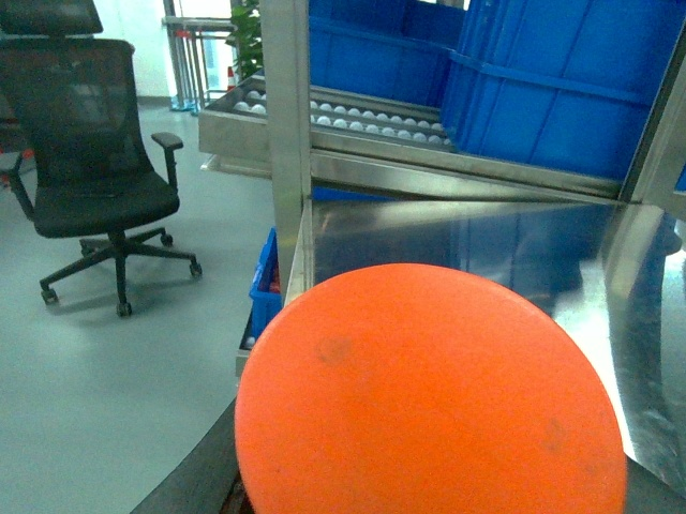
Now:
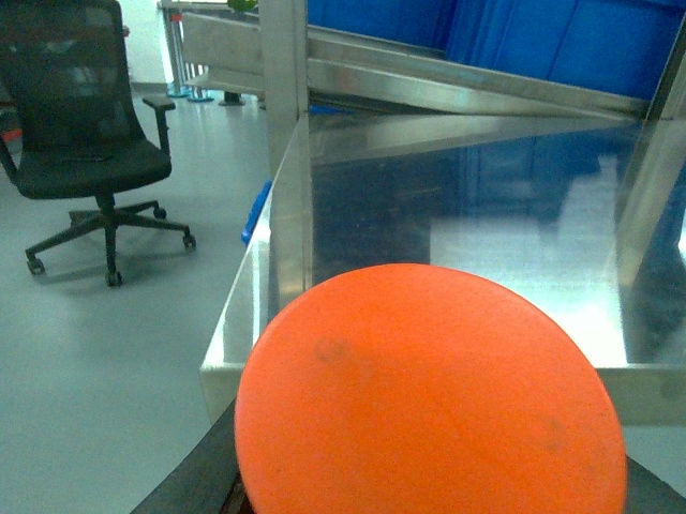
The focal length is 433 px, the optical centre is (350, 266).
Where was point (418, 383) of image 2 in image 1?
moved
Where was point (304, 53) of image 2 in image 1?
[308, 146]
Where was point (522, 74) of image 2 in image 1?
[507, 156]
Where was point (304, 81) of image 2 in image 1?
[308, 170]
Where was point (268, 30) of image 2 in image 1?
[276, 132]
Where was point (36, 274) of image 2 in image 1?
[50, 304]
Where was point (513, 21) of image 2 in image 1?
[498, 112]
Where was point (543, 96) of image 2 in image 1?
[526, 180]
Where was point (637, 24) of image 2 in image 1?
[609, 116]
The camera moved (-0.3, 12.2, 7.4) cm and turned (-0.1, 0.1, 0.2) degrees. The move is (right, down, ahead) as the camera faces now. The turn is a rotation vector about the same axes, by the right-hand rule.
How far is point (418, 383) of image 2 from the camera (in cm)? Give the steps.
Match in image 1: it moved, so can't triangulate
Depth by eye ≈ 6.3 cm
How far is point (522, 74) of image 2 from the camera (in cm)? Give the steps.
Match in image 1: (507, 156)
Lens distortion: small
Corrected for the turn = (507, 156) rotated by (0.1, -0.1, -0.2) degrees = (506, 155)
Shift in y = 155 - 74 = 81 px
Pixels from centre = 155 - 266 = -111 px
Depth = (focal length * move down - pixels from centre * move ahead) / shift = (433 * 12.2 - (-111) * 7.4) / 81 = (5282.6 - (-821.4)) / 81 = 6104 / 81 = 75.4 cm
